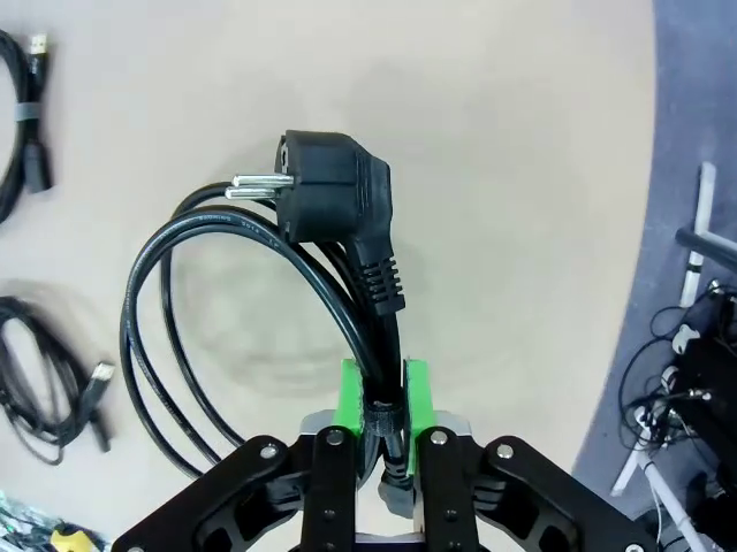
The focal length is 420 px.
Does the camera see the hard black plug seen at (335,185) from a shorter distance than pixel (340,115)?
yep

